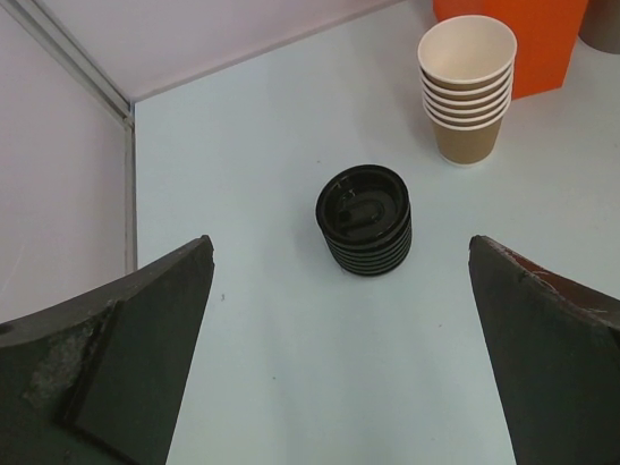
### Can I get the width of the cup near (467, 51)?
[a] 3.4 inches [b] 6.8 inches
[a]

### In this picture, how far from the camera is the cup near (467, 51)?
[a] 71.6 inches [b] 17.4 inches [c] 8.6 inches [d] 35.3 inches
[b]

